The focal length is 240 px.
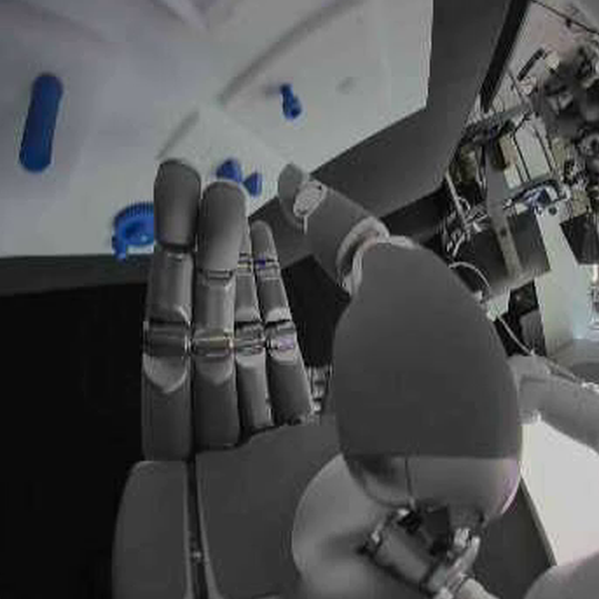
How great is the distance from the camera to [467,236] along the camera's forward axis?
1014 mm

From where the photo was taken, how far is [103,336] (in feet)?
1.07

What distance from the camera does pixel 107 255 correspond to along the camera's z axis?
9.97 inches

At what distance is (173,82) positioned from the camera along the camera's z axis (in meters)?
0.11

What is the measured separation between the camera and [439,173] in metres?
0.46

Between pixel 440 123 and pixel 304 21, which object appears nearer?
pixel 304 21

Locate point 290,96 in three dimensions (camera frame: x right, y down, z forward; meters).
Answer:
(-0.007, -0.110, 0.137)

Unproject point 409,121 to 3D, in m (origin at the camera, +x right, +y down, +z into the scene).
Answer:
(0.134, -0.176, 0.236)

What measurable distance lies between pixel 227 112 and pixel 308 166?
139 millimetres

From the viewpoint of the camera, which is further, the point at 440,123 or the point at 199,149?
the point at 440,123

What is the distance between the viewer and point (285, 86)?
0.14 m

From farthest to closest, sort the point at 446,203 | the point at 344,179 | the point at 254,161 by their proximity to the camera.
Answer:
the point at 446,203, the point at 344,179, the point at 254,161

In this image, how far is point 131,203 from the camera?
0.19 m

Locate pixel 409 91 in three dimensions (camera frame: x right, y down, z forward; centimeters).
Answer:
(10.9, -16.8, 18.4)

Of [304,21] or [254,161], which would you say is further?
[254,161]

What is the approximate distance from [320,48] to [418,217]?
1413 millimetres

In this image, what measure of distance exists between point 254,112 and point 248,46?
0.162 feet

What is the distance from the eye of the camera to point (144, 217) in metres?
0.20

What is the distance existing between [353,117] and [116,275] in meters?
0.39

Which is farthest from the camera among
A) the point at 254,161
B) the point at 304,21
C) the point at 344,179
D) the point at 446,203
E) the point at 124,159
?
the point at 446,203

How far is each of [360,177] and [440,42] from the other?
0.750 ft

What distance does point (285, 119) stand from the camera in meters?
0.17

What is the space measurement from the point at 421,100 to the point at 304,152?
5.61 inches
